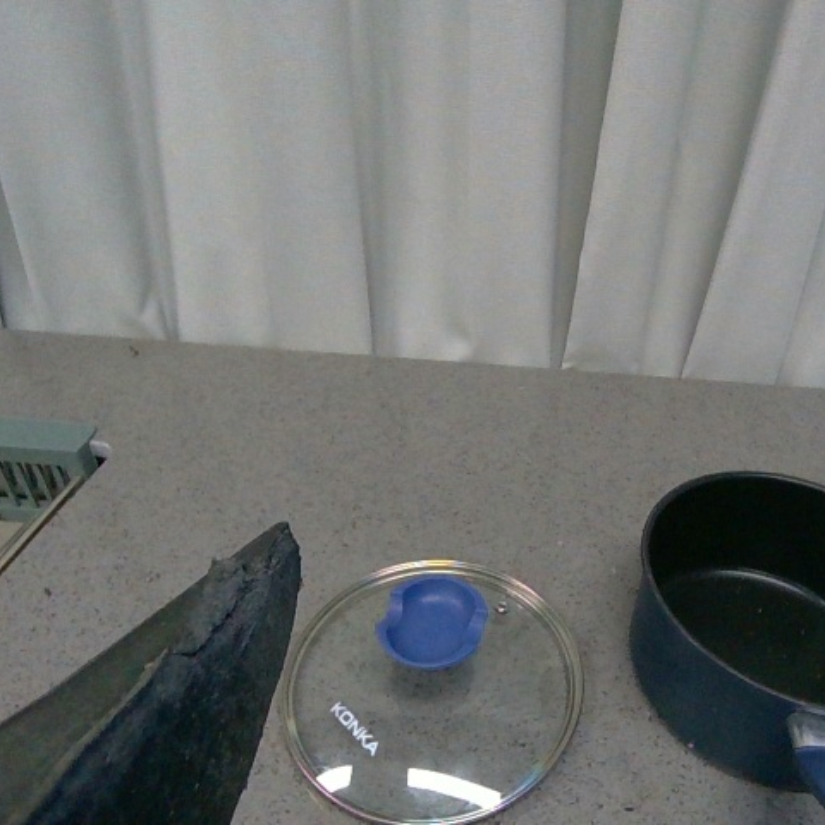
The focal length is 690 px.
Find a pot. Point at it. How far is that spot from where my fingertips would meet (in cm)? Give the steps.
Where the fingertips would meet: at (586, 548), depth ~ 10.2 cm
Pot: at (760, 648), depth ~ 42.4 cm
Ahead = object depth - fingertip depth = 42.4 - 10.2 = 32.2 cm
Right of the fingertips ~ 14.1 cm
Down from the fingertips ~ 12.1 cm
Total distance = sqrt(ahead**2 + right**2 + down**2) = sqrt(32.2**2 + 14.1**2 + 12.1**2) = 37.2 cm
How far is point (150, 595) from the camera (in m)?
0.44
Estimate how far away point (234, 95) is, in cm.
58.3
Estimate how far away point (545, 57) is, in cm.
55.1
